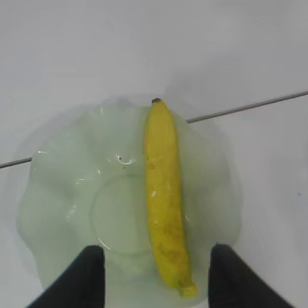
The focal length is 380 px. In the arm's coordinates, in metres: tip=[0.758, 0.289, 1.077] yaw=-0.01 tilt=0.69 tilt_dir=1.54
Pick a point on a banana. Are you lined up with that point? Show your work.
Banana: pixel (166, 201)
Spot straight below the gripper: (148, 290)
Error right in the picture ≈ 0.017 m
Error up in the picture ≈ 0.087 m
Picture right, in the arm's axes = (cos(yaw), sin(yaw)) = (cos(-0.01), sin(-0.01)) = (1.000, -0.010)
Picture up, in the arm's axes = (-sin(yaw), cos(yaw)) = (0.010, 1.000)
Move = error right · picture right + error up · picture up = 0.017 · (1.000, -0.010) + 0.087 · (0.010, 1.000) = (0.018, 0.087) m
Goal = tip + move = (0.758, 0.289) + (0.018, 0.087) = (0.776, 0.376) m
Distance to move = √(0.018² + 0.087²) = 0.089 m
Lined up (within 0.02 m)? 0.089 ≥ 0.02, so no
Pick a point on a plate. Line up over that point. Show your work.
Plate: pixel (57, 223)
Spot straight below the gripper: (148, 290)
Error right in the picture ≈ -0.096 m
Error up in the picture ≈ 0.065 m
Picture right, in the arm's axes = (cos(yaw), sin(yaw)) = (cos(-0.01), sin(-0.01)) = (1.000, -0.010)
Picture up, in the arm's axes = (-sin(yaw), cos(yaw)) = (0.010, 1.000)
Move = error right · picture right + error up · picture up = -0.096 · (1.000, -0.010) + 0.065 · (0.010, 1.000) = (-0.095, 0.066) m
Goal = tip + move = (0.758, 0.289) + (-0.095, 0.066) = (0.663, 0.355) m
Distance to move = √((-0.095)² + 0.066²) = 0.116 m
Already lined up (within 0.02 m)? 0.116 ≥ 0.02, so no
